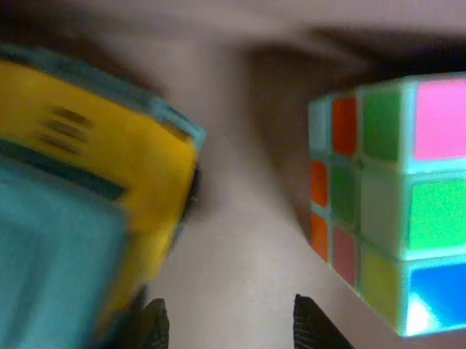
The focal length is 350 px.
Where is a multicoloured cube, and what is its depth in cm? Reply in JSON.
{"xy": [439, 147], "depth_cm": 6.9}
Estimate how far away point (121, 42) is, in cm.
11.1
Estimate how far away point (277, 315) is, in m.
0.136
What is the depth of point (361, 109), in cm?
8.4
